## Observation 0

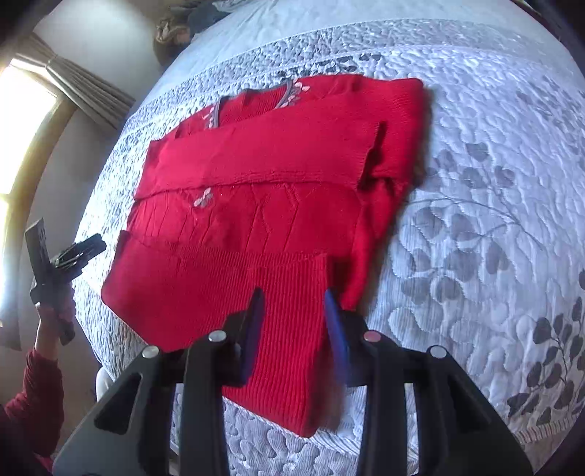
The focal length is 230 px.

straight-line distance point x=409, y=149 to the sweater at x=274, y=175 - 14.1 centimeters
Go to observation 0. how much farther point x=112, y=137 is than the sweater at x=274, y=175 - 65.8 centimeters
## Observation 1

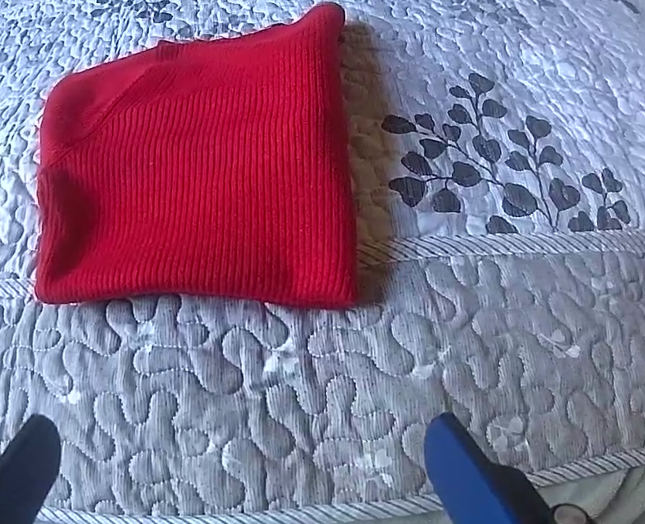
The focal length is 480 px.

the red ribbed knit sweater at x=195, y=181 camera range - 29.2 centimeters
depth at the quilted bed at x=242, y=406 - 25.6 centimeters
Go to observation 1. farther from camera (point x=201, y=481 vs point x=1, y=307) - point x=1, y=307
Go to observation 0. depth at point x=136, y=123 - 58.0 centimeters
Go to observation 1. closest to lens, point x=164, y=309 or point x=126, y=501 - point x=126, y=501
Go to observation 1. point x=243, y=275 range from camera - 26.8 centimeters
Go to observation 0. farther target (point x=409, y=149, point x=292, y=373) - point x=409, y=149
